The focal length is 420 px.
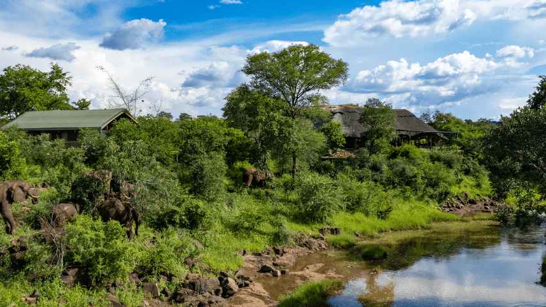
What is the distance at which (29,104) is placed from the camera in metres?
61.3

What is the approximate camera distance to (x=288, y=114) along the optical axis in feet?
158

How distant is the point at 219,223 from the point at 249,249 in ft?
10.2

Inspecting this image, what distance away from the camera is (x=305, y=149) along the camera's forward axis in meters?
42.2

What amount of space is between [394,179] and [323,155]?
8.80 meters

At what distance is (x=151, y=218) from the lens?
23.8 meters

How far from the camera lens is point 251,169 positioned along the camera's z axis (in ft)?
127

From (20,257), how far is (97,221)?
3.51 metres

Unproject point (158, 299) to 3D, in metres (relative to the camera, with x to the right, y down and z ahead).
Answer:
(-5.06, 6.46, 18.47)

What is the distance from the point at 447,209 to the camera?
45.6 metres

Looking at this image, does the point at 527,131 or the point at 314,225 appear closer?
the point at 527,131

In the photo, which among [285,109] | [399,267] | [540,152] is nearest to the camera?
[540,152]

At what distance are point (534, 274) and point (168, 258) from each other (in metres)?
20.9

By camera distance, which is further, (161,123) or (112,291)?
(161,123)

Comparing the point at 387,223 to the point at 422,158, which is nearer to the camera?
the point at 387,223

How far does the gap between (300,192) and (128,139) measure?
14500mm

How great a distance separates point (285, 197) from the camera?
3603 centimetres

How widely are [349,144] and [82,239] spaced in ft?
155

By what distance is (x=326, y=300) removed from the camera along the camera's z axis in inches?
810

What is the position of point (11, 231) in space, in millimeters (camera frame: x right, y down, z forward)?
(-10895, 3248, 17174)

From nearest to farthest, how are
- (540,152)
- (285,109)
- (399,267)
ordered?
(540,152)
(399,267)
(285,109)

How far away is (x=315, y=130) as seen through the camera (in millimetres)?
54859

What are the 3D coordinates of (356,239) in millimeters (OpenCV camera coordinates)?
(6674, 6831, 33749)
